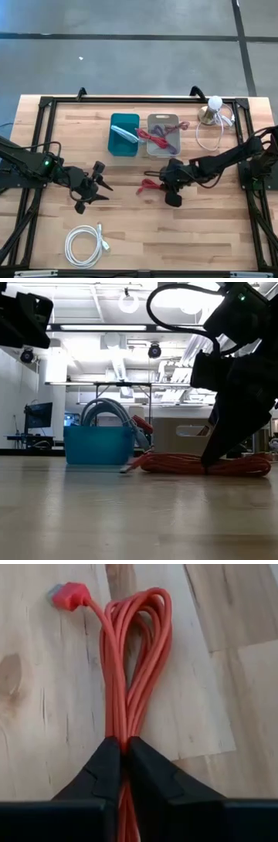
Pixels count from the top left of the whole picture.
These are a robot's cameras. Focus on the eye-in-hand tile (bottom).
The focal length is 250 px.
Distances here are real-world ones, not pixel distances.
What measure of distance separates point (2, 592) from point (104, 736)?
10.8cm

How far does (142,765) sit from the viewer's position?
0.078 metres

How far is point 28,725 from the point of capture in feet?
0.399

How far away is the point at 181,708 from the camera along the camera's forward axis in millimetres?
124

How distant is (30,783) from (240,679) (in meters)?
0.113

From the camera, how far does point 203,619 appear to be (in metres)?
0.135

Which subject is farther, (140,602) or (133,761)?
(140,602)

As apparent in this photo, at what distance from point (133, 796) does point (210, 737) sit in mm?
49

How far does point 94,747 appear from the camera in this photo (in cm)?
11.9

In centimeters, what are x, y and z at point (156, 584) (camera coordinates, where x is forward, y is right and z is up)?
(14.1, 1.0, 6.5)

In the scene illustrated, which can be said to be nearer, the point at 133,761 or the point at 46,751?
the point at 133,761

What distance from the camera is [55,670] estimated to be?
12.9 centimetres

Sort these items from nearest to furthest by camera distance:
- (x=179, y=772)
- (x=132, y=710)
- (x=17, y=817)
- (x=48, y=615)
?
(x=17, y=817), (x=179, y=772), (x=132, y=710), (x=48, y=615)

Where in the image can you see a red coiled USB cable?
(133, 657)

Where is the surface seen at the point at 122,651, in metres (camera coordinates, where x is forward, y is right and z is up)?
(0.118, -0.008, 0.024)

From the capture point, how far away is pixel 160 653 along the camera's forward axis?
124 millimetres

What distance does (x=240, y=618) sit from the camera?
0.443 feet

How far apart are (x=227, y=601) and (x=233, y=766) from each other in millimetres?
84
